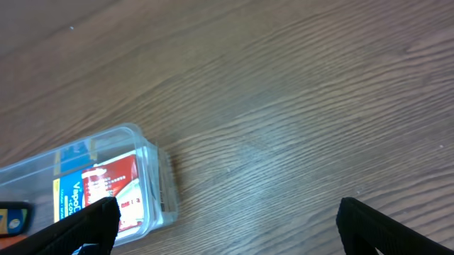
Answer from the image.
**The gripper tips — how far from the container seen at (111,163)?
a) 53.6 centimetres
b) 25.3 centimetres**
b) 25.3 centimetres

